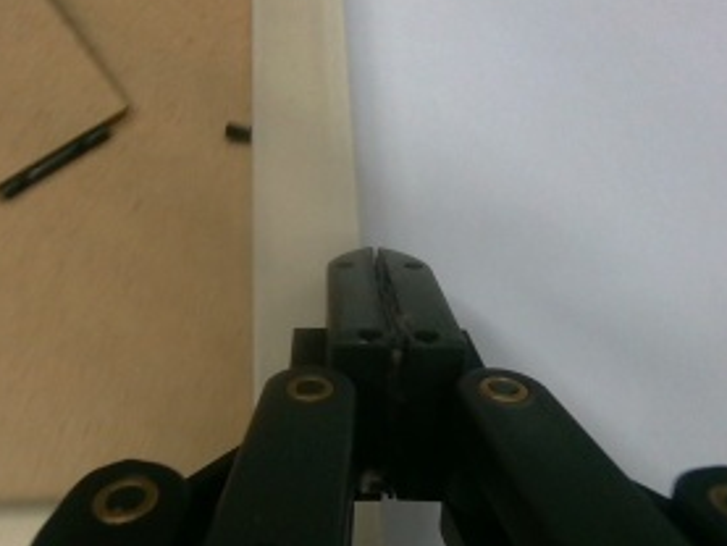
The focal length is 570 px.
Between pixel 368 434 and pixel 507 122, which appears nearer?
pixel 368 434

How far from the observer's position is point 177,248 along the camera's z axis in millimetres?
122

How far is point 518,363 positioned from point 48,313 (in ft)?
0.34

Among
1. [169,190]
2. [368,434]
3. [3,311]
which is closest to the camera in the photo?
[368,434]

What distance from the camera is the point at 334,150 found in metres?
0.14

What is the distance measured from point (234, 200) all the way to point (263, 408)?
72 millimetres

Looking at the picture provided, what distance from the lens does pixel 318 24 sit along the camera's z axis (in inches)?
6.41

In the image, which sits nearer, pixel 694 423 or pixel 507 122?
pixel 694 423

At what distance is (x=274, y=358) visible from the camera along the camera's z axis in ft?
0.37

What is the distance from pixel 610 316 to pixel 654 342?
0.48 inches

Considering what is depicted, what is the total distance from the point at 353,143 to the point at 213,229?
0.149ft

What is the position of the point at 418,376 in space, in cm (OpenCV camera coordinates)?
(0.7, 1.4, 7.8)

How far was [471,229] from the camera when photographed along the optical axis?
0.488 ft

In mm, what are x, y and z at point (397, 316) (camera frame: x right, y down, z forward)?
(5, 6, 85)

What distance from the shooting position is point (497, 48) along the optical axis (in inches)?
6.65

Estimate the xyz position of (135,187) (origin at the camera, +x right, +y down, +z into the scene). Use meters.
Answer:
(-0.053, -0.020, 0.128)

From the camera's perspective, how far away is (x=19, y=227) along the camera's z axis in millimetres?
119

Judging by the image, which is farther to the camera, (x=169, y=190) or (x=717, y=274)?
(x=717, y=274)

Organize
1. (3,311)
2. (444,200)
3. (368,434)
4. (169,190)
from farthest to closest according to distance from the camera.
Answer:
(444,200)
(169,190)
(3,311)
(368,434)

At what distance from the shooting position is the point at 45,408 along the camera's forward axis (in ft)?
0.33

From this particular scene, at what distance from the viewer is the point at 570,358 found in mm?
141

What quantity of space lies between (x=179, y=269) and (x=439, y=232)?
0.07 metres

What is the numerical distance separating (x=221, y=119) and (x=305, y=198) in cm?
3.3
